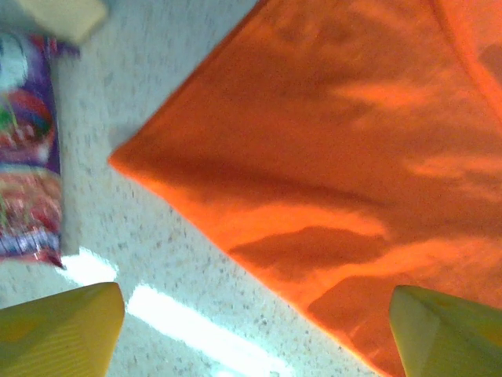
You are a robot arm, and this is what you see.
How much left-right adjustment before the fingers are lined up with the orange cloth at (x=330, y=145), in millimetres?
60 mm to the right, approximately.
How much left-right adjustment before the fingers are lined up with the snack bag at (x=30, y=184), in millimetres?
135 mm to the left, approximately.
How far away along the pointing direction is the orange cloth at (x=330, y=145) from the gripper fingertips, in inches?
Close to 6.6 in.
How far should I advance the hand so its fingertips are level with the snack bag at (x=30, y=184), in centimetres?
Close to 9.2 cm.
